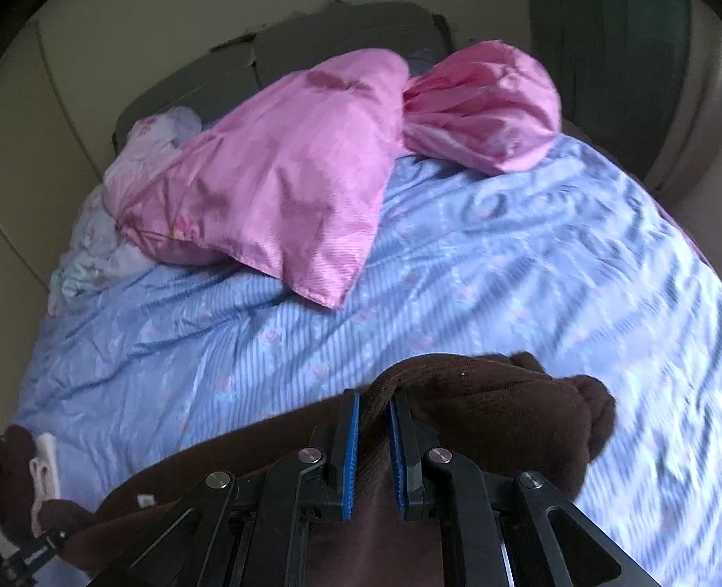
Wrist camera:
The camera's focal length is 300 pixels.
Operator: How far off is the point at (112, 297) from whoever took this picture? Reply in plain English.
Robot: Looking through the camera, the point at (112, 297) is about 41.8 centimetres away.
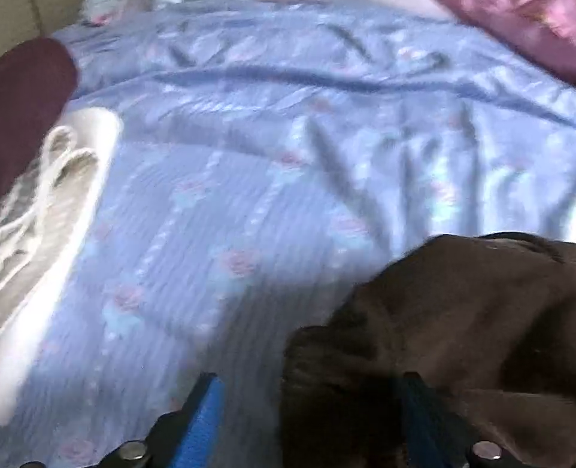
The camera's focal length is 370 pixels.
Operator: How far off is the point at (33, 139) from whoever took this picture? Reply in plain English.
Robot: Looking through the camera, the point at (33, 139) is about 16.9 centimetres away.
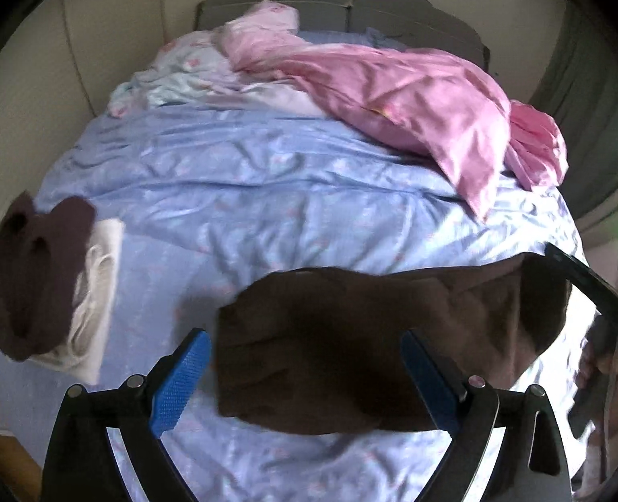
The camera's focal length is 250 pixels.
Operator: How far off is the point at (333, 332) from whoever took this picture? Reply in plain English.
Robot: Looking through the camera, the point at (333, 332) is about 21.2 centimetres away.
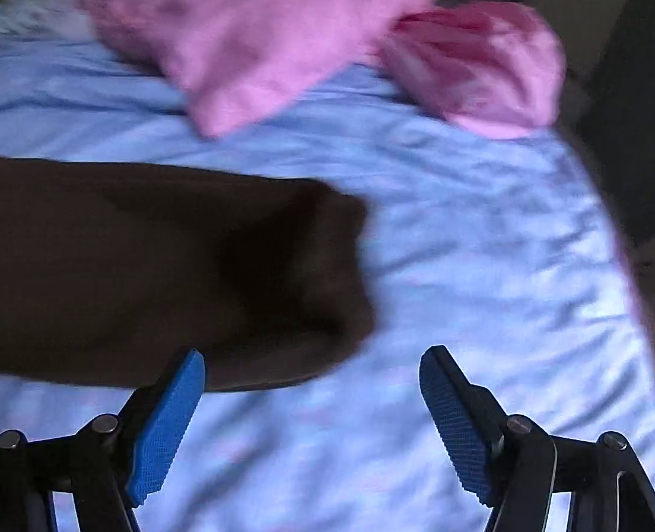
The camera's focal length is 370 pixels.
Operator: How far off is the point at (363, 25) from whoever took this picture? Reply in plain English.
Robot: Looking through the camera, the point at (363, 25) is about 41.0 centimetres away.
